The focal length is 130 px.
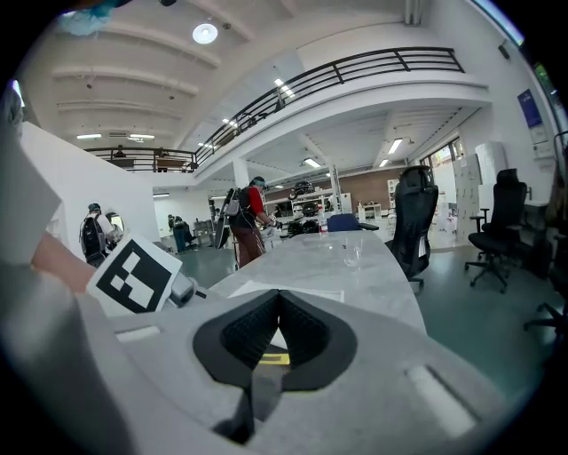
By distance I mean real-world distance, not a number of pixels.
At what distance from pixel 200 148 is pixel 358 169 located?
612.8 cm

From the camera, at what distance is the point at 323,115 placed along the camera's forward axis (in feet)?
5.984

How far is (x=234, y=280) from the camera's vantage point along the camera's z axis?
53.9cm

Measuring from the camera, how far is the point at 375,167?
170.07 inches

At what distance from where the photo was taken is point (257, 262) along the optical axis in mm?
711

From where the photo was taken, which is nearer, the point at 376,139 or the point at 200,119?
the point at 376,139

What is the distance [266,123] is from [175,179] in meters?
3.650

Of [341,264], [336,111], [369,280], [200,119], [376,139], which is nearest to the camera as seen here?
[369,280]

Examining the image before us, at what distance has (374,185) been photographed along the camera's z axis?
4.473 m

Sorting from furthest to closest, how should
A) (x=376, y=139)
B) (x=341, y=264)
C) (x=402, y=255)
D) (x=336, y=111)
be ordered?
(x=376, y=139), (x=336, y=111), (x=402, y=255), (x=341, y=264)

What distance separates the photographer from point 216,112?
3.536 m

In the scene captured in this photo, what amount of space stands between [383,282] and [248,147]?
330.3 cm

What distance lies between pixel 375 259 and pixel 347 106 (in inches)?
94.92

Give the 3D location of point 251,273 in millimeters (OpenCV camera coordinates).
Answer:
(-137, 227, 588)

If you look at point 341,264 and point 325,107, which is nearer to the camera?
point 341,264

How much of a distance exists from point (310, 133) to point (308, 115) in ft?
2.877

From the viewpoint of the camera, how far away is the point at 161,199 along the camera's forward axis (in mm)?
3831

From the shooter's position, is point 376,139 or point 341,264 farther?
point 376,139

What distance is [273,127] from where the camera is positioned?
2342 millimetres

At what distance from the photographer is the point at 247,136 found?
8.637 feet

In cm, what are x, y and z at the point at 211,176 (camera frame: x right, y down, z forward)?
(-228.2, -156.9, 395.8)

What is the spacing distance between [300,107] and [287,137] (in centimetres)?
64.8

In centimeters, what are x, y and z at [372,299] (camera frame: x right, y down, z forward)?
(24.1, 19.9, 28.7)
